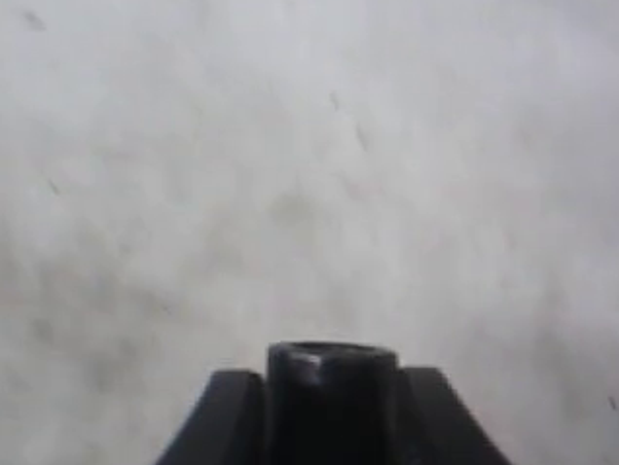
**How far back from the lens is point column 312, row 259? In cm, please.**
18.3 centimetres

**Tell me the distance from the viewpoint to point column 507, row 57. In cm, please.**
17.3 centimetres

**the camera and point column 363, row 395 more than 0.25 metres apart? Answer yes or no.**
no

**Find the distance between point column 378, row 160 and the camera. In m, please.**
0.180 metres

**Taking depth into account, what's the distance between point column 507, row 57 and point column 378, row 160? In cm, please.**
3.0 centimetres

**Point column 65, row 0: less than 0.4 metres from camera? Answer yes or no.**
yes

